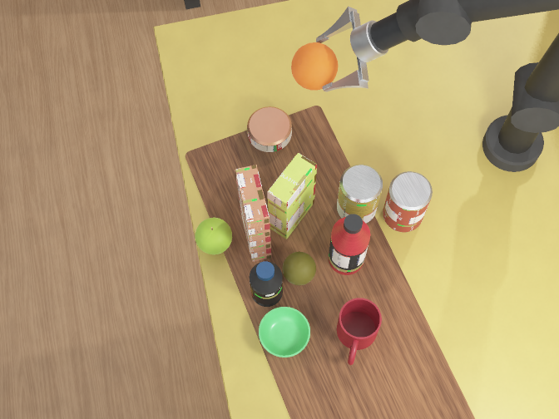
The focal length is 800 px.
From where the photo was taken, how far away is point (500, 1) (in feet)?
3.75

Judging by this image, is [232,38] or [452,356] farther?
[232,38]

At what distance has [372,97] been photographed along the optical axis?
1.58 metres

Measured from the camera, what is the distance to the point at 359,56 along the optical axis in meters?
1.31

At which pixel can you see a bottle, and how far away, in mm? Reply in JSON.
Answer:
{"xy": [348, 244], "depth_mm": 1312}

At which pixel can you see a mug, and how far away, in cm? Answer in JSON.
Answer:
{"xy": [358, 324], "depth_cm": 139.0}

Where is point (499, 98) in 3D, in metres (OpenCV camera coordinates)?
(0.431, -0.218, 1.573)

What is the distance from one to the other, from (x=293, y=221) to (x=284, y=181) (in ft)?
0.39

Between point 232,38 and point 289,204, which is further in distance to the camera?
point 232,38

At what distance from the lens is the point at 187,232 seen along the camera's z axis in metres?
2.44

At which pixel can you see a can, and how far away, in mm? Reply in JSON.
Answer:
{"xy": [407, 201], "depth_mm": 1368}

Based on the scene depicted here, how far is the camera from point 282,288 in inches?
54.44

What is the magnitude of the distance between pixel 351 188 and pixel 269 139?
212 millimetres

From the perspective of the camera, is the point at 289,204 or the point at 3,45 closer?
the point at 289,204

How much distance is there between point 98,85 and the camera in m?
2.66

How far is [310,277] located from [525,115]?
452mm

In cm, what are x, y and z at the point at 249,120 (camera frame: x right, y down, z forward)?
(-5.8, -17.0, 151.9)

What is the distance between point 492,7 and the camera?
1.15 m

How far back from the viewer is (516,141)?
1.45 metres

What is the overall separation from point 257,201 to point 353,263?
8.44 inches

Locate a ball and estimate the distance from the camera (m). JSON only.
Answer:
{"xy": [299, 268], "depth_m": 1.374}
